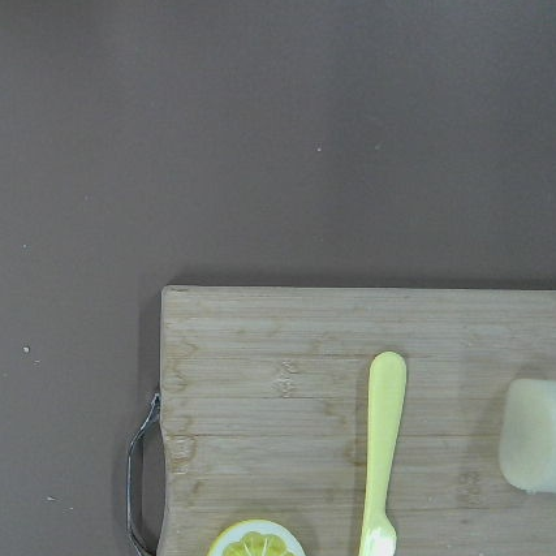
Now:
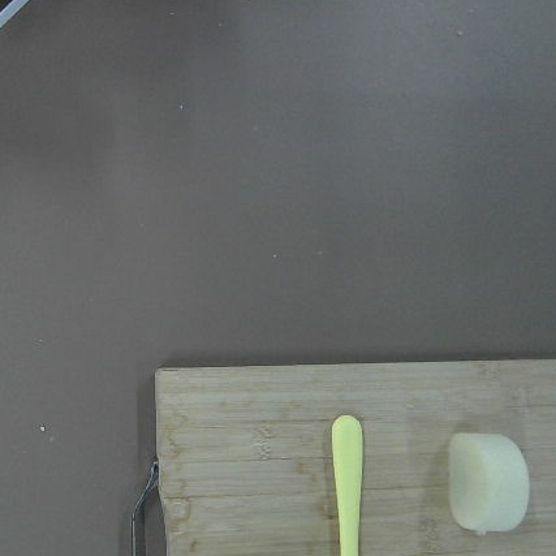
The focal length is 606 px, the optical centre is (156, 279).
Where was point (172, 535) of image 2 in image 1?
[173, 475]
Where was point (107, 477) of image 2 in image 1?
[101, 406]
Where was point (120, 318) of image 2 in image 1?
[122, 221]
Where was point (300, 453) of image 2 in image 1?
[329, 392]
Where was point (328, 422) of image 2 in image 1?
[367, 358]
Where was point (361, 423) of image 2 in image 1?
[406, 361]
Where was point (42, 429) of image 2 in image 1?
[25, 349]
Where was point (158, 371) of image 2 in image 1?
[165, 290]
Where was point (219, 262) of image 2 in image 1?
[249, 155]
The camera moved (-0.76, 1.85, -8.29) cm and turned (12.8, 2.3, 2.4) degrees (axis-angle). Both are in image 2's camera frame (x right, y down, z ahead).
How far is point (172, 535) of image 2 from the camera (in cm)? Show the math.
Same point in image 1: (173, 475)
Lens distortion: small
With the camera's turn undone = (173, 475) rotated by (-12.8, -2.3, -2.4) degrees = (161, 638)
Disparity in y = 638 - 535 = 103 px
Pixels from centre = 638 - 279 = 359 px
Depth = (focal length · move down - pixels from centre · move ahead) / disparity = (606 · 1.85 - 359 · (-8.29)) / 103 = (1121.1 - (-2976.11)) / 103 = 4097.21 / 103 = 39.8 cm
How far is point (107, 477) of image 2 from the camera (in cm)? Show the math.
Same point in image 1: (101, 406)
Lens distortion: small
With the camera's turn undone = (101, 406) rotated by (-12.8, -2.3, -2.4) degrees = (80, 561)
Disparity in y = 561 - 477 = 84 px
Pixels from centre = 561 - 279 = 282 px
Depth = (focal length · move down - pixels from centre · move ahead) / disparity = (606 · 1.85 - 282 · (-8.29)) / 84 = (1121.1 - (-2337.78)) / 84 = 3458.88 / 84 = 41.2 cm
